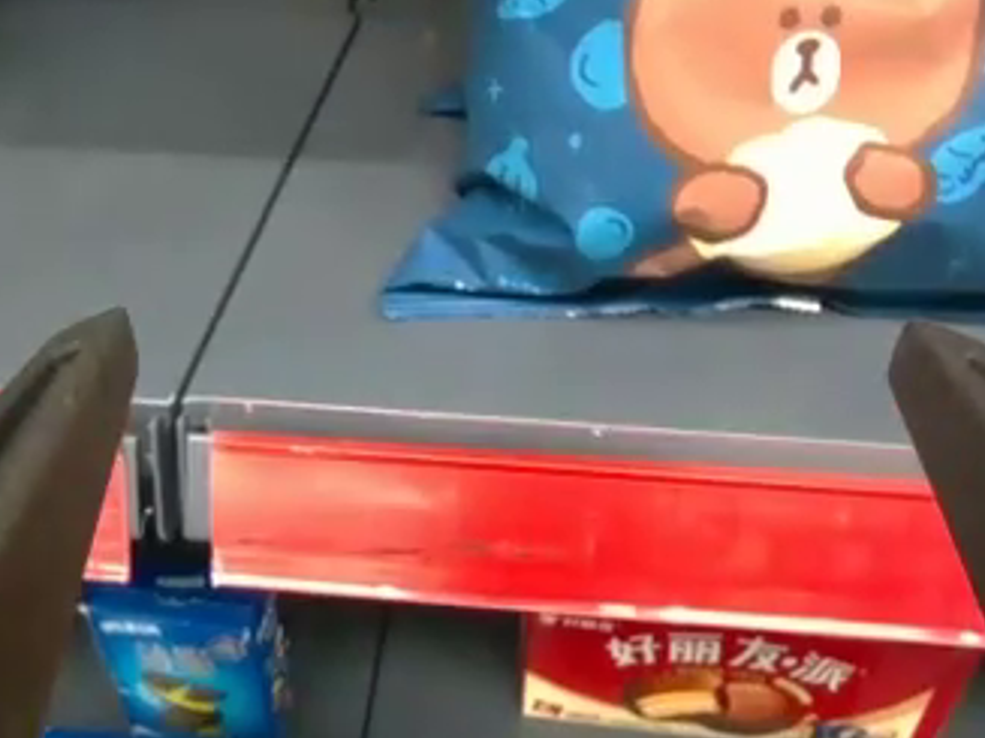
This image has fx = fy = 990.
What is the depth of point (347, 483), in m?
0.252
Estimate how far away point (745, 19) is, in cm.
24.2
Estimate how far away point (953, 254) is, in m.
0.275
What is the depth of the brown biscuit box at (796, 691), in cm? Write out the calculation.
Physical size ≈ 27.0 cm
Opposite edges: (525, 671), (954, 704)
Apparent size = √((954 - 525)² + (704 - 671)²) = 430 px
Distance from the camera = focal length · physical size / apparent size = 990 · 27.0 / 430 = 62.2 cm
